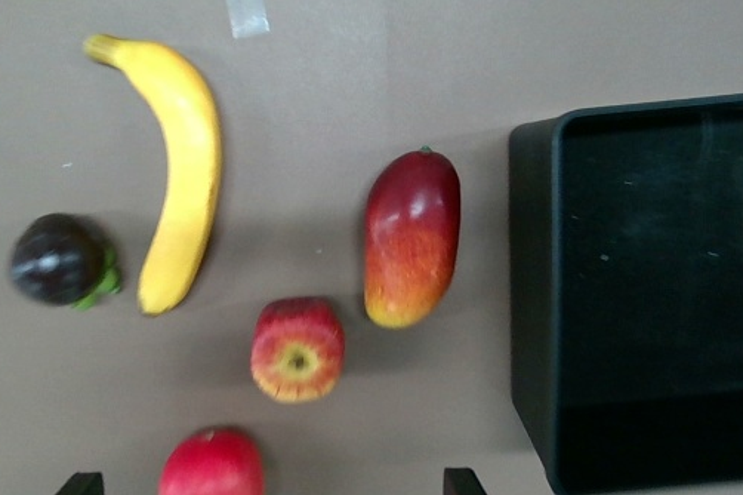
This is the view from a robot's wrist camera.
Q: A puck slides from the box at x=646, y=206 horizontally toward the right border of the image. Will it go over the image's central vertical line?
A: no
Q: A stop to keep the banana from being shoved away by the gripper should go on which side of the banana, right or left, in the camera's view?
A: left
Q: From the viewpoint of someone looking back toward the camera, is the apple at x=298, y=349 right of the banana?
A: no
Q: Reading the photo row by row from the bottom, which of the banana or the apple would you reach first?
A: the apple
